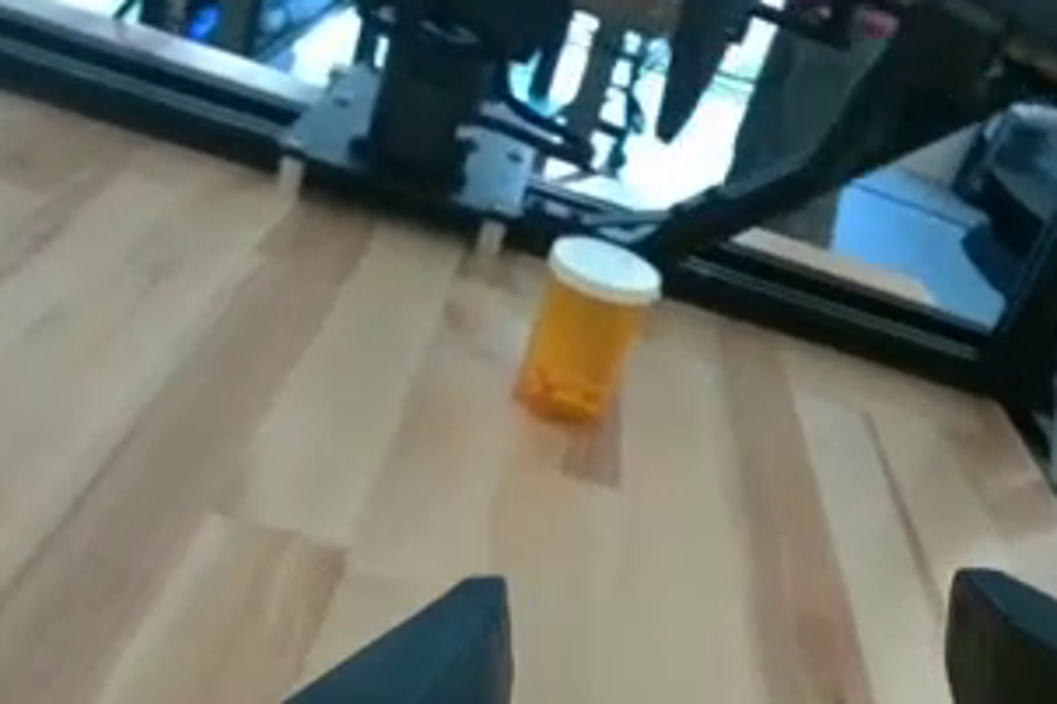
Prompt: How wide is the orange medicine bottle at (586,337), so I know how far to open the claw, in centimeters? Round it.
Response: 4

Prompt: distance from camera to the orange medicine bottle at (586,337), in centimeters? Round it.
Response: 45

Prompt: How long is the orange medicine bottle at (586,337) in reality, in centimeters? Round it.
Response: 8

